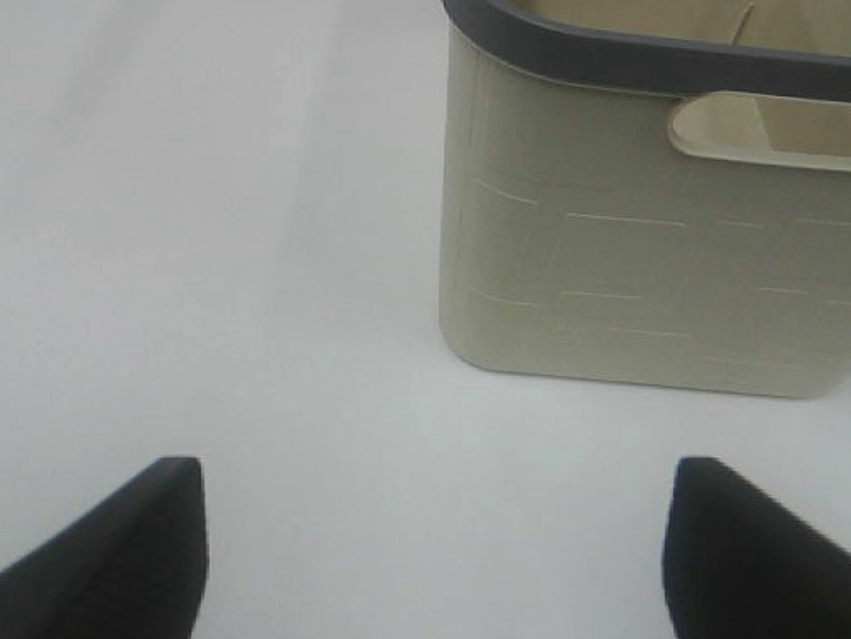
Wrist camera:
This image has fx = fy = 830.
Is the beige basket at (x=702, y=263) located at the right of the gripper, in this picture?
Yes
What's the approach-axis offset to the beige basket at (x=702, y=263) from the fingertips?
21.3 centimeters
